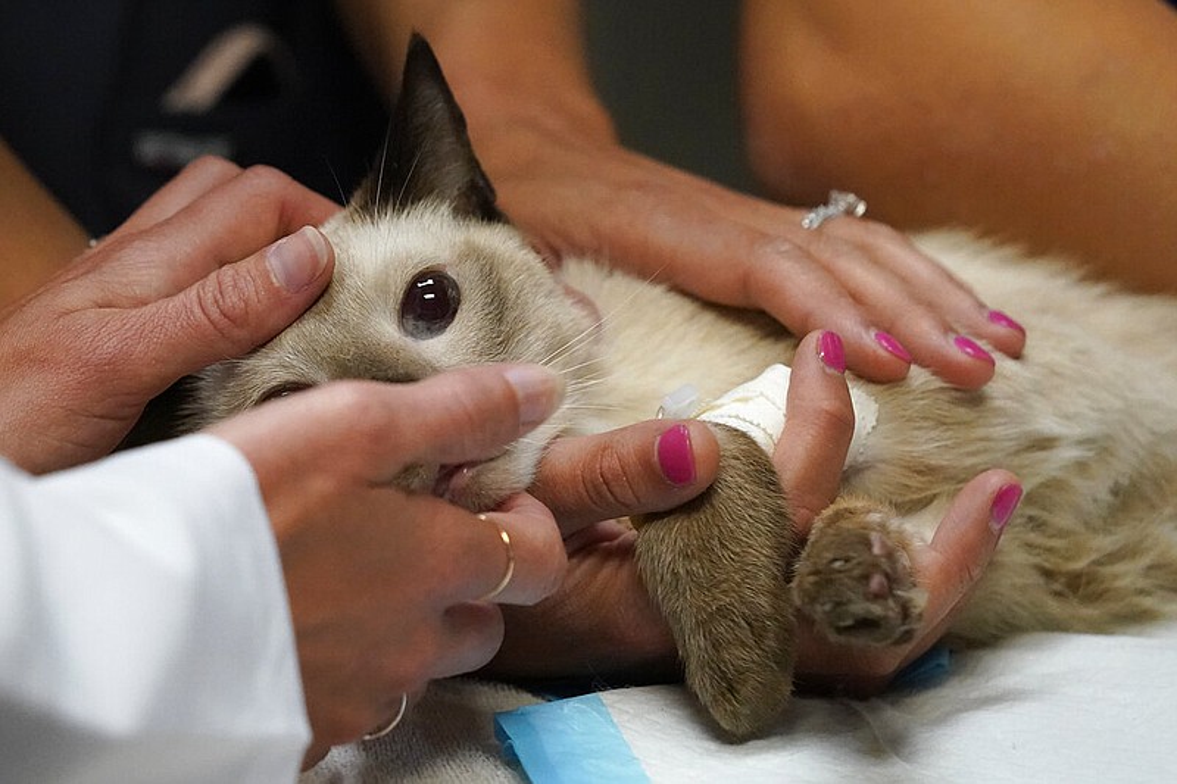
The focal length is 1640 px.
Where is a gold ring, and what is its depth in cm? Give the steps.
Position in the image: (508, 561)
Edges: (498, 594), (500, 525)
Size in pixels = √((500 − 498)² + (594 − 525)²) = 69 px
Actual size ≈ 1.7 cm
Distance from the camera = focal length × actual size / size in pixels = 1640 × 1.7 / 69 = 40.4 cm
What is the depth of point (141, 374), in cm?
43.9
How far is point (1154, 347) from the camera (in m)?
0.552
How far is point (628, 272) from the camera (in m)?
0.568
